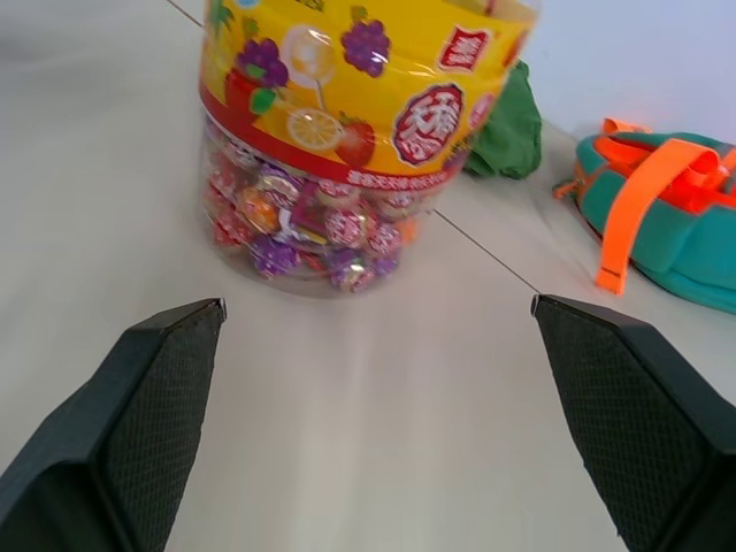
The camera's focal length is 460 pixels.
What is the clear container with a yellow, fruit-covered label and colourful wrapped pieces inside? A jar of candy
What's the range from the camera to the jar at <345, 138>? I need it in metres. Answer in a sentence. That's 0.181 meters.
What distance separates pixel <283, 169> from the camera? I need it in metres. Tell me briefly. Approximately 0.195 meters.
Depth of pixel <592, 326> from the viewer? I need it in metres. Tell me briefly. Roughly 0.080 meters.
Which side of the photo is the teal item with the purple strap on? The teal item is on the right, but its strap is orange, not purple.
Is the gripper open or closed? The gripper is open, with a wide gap between its two black fingers.
